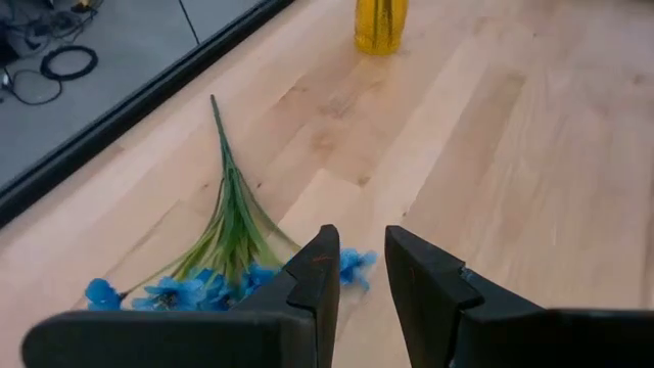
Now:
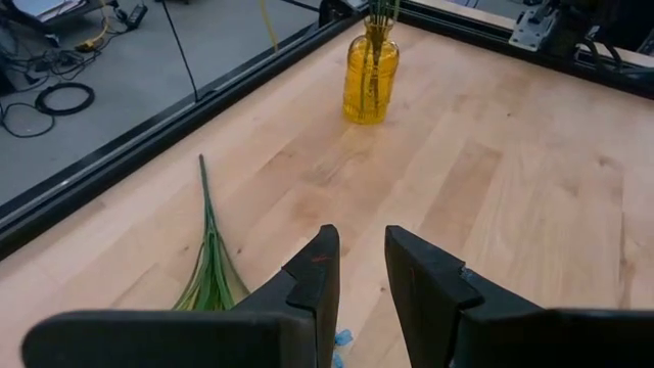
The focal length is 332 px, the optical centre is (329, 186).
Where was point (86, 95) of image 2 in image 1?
[89, 58]
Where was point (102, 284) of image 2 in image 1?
[131, 222]
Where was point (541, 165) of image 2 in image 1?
[568, 86]
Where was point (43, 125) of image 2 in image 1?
[52, 91]
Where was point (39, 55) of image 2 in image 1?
[36, 19]
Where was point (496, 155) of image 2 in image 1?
[519, 79]
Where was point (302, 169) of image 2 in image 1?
[317, 103]
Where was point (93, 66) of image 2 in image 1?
[92, 27]
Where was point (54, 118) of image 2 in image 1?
[61, 83]
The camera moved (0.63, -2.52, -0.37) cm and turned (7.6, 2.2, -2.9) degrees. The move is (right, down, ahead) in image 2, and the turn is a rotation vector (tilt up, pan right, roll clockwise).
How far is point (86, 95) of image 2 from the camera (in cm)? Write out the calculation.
Same point in image 1: (89, 58)
Lens distortion: small
Corrected for the turn = (89, 58) rotated by (-7.6, -2.2, 2.9) degrees = (86, 92)
Disparity in y = 92 − 95 = -3 px, too small to triangulate
Depth ≈ 194.7 cm
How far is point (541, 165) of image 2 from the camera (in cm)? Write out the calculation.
Same point in image 1: (568, 86)
Lens distortion: small
Corrected for the turn = (568, 86) rotated by (-7.6, -2.2, 2.9) degrees = (546, 145)
Disparity in y = 145 − 165 = -20 px
Pixels from centre = 145 − 186 = -41 px
Depth = (focal length × move down − pixels from centre × move ahead) / disparity = (332 × (-2.52) − (-41) × (-0.37)) / (-20) = (-836.64 − 15.17) / (-20) = -851.81 / (-20) = 42.6 cm
